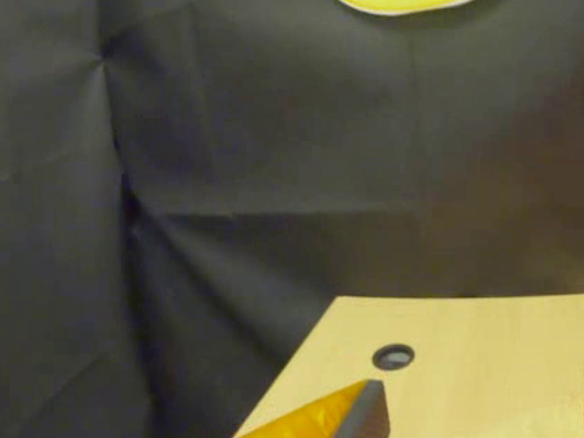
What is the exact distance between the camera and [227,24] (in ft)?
2.335

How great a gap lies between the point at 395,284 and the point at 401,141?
10.57 inches

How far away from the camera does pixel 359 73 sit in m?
0.607

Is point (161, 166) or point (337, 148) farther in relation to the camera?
point (161, 166)

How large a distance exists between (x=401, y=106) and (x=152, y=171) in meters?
0.545

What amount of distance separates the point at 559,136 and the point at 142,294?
2.972 ft

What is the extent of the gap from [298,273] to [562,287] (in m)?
0.446

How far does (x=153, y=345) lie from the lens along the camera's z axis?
3.207 feet

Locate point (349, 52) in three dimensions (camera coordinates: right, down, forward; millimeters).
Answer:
(70, -272, 604)

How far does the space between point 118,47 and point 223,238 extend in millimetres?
518

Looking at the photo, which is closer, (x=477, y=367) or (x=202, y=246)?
(x=477, y=367)

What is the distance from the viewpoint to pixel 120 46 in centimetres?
86.9

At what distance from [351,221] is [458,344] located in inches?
10.56

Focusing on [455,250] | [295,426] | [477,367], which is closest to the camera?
[295,426]

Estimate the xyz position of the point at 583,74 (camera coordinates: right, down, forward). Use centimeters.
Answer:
(36.3, -21.6, 45.2)

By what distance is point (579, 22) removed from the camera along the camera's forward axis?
1.413 ft

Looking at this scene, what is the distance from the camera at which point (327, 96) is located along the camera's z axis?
644 mm

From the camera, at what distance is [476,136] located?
0.555m

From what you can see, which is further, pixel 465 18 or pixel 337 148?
pixel 337 148

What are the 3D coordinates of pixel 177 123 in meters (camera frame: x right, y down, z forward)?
(-0.230, -0.194, 0.822)

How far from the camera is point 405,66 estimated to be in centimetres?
56.9

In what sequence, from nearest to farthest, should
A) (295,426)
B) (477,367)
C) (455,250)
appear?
(295,426), (477,367), (455,250)

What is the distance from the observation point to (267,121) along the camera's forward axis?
0.713 metres
